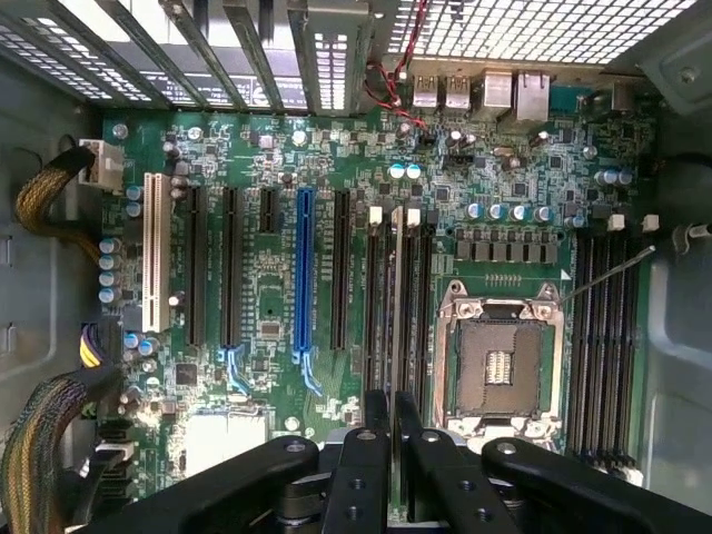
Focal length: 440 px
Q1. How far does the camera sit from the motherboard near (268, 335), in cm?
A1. around 25.3 centimetres

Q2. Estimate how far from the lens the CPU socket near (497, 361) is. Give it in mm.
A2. around 257 millimetres

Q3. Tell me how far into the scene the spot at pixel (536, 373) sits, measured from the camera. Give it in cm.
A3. around 25.9 centimetres

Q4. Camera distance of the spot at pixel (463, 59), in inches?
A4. around 8.4 inches

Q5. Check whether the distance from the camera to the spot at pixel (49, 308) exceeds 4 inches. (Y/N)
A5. Y

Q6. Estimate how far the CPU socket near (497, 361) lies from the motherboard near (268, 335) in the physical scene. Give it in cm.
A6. around 13.5 centimetres

